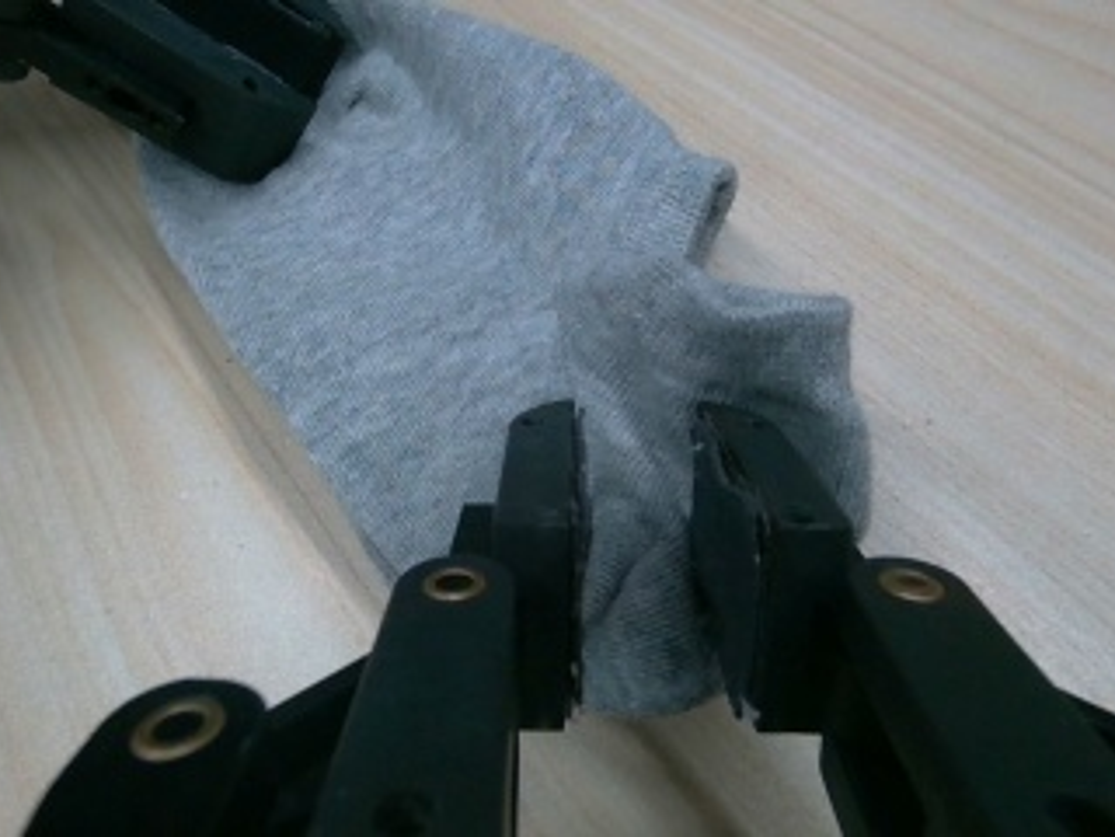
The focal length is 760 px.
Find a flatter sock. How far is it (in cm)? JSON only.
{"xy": [451, 277], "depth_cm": 12.9}
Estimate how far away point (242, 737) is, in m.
0.056
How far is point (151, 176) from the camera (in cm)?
15.2
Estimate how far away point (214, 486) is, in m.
0.129
